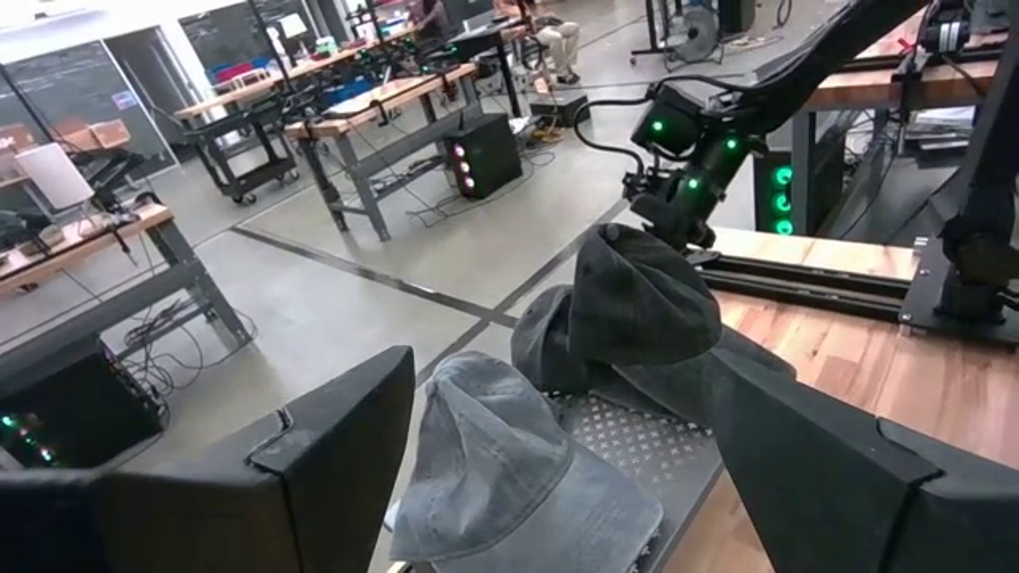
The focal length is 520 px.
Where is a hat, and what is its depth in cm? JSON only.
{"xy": [518, 503], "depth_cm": 37.2}
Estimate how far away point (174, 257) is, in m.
2.701
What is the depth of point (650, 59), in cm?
519.9
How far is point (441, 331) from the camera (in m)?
2.528
